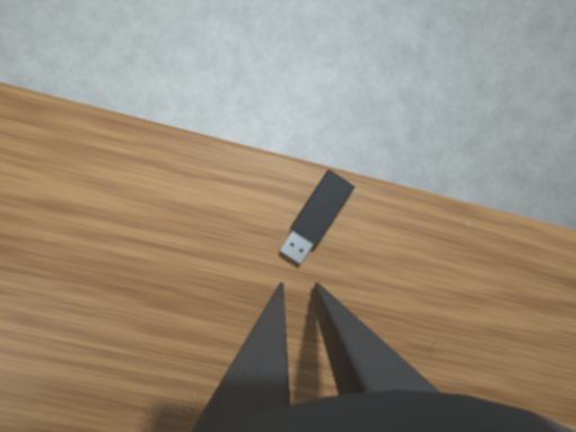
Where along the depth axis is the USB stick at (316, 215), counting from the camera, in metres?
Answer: 0.146 m.
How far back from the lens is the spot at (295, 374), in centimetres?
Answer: 15.8 cm.
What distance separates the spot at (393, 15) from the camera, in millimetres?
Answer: 961 mm.
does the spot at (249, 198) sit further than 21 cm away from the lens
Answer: Nope.
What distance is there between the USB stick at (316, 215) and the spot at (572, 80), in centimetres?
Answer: 133.7 cm.
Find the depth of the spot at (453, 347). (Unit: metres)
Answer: 0.163 m.
